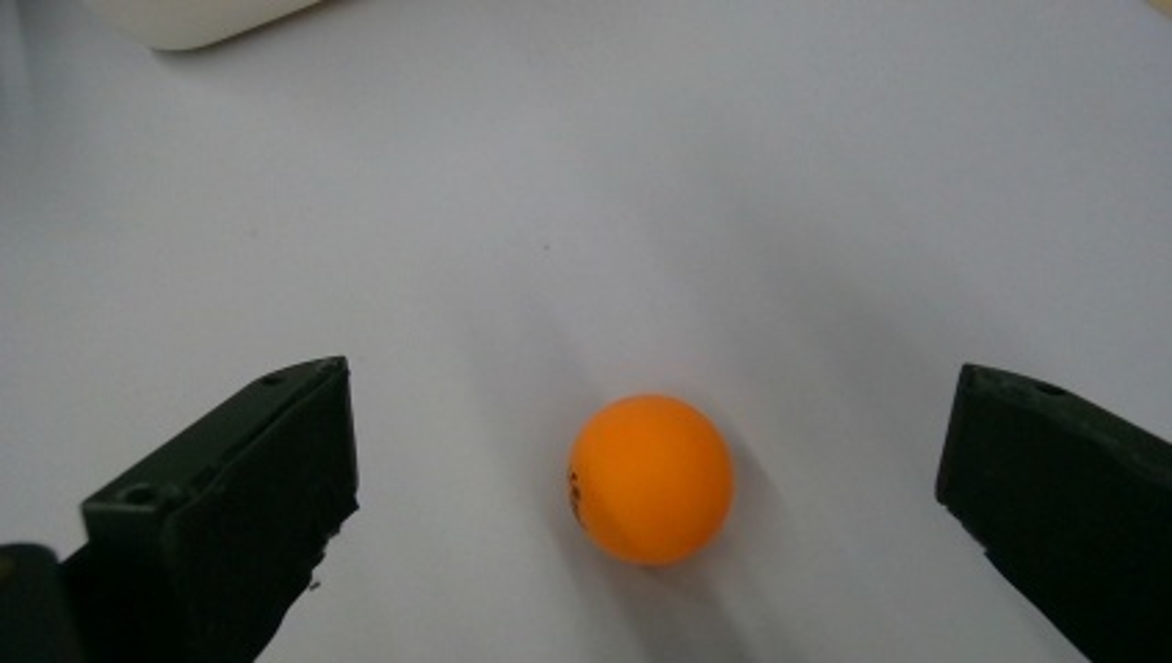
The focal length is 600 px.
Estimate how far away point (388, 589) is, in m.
0.16
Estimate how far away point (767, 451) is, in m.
0.17
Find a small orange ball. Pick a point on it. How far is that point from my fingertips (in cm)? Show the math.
Where the fingertips would meet: pixel (632, 366), depth ≈ 11.2 cm
Small orange ball: pixel (650, 482), depth ≈ 12.9 cm
Forward = object depth − fingertip depth = 12.9 − 11.2 = 1.7 cm
Right of the fingertips ≈ 0.5 cm
Down from the fingertips ≈ 2.6 cm
Total distance = √(forward² + right² + down²) = √(1.7² + 0.5² + 2.6²) = 3.1 cm
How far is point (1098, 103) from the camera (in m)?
0.20
